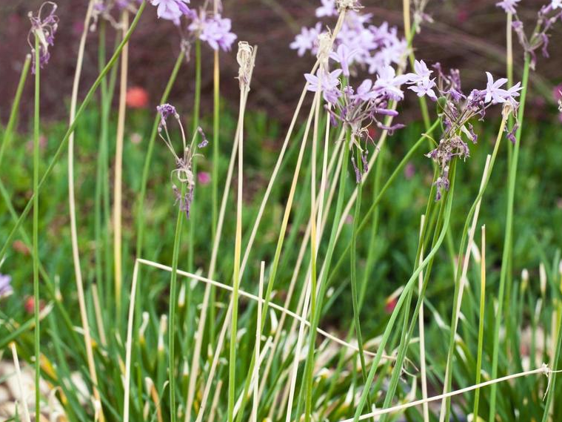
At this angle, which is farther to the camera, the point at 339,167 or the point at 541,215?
the point at 541,215

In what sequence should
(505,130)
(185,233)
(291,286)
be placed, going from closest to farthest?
(505,130)
(291,286)
(185,233)

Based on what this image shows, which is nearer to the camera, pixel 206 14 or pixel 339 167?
pixel 339 167

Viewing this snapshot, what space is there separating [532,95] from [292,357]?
285cm

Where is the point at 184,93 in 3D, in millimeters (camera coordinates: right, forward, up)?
(-414, 4640, 506)

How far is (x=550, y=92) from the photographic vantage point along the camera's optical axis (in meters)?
4.19

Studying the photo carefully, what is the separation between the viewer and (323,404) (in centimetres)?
190

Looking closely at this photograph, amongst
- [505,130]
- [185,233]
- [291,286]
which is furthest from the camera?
[185,233]

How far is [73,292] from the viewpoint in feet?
9.45

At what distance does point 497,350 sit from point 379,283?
66.2 inches

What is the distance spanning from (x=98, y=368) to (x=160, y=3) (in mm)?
969

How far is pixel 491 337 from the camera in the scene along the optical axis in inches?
83.8

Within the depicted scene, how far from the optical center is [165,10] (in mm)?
1345

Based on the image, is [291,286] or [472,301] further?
[472,301]

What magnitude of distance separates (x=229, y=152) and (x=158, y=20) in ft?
1.93

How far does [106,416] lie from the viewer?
2.01 m

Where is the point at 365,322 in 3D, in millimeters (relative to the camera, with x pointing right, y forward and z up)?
(245, 3119, -322)

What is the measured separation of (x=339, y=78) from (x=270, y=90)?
331cm

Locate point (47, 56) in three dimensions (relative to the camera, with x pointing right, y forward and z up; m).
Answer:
(-0.30, 1.41, 0.20)

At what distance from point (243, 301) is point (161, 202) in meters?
0.61

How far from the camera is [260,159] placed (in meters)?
4.05

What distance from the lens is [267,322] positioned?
2.31 metres

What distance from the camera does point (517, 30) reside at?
153 cm
